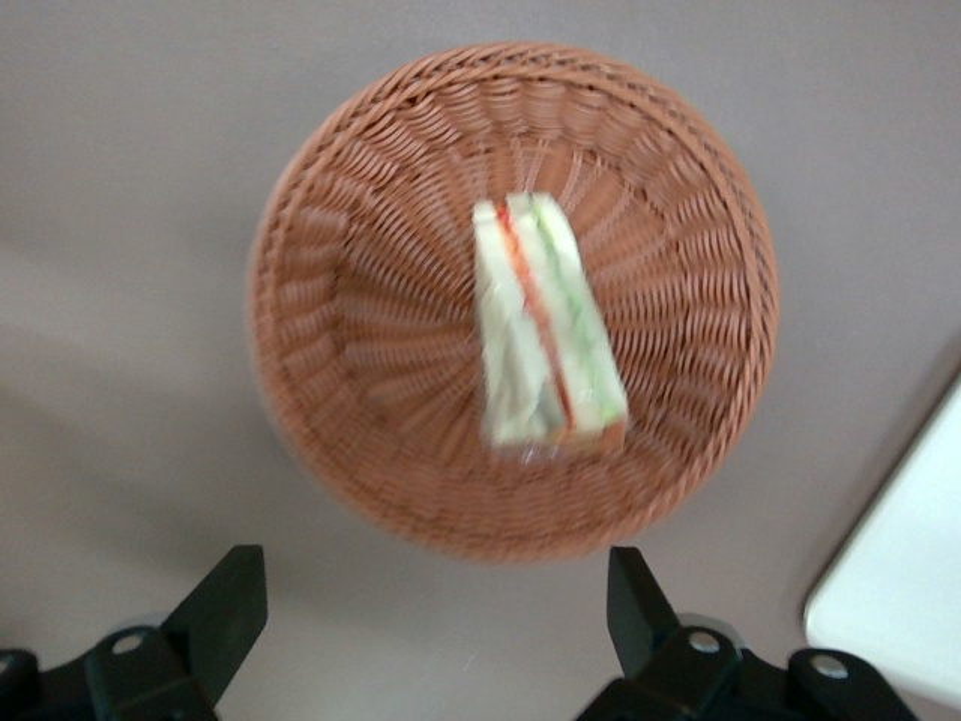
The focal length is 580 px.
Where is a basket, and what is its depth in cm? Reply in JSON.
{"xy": [362, 266], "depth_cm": 36.6}
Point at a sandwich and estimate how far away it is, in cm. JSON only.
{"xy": [556, 394], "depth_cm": 25.4}
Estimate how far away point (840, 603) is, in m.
0.420
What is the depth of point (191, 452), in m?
0.417
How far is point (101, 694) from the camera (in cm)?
9.1
